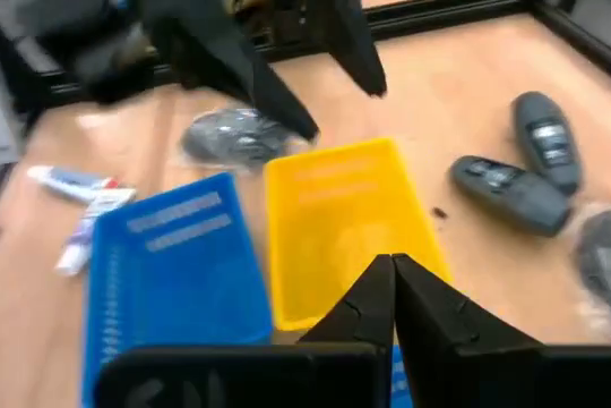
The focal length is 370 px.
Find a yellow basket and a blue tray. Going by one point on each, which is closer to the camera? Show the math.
Yellow basket: pixel (346, 215), depth ≈ 34.2 cm
Blue tray: pixel (178, 287), depth ≈ 30.9 cm
Depths: 30.9 < 34.2
Closer: blue tray
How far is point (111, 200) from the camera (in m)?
0.369
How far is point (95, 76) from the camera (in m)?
0.162
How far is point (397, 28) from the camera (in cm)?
54.2
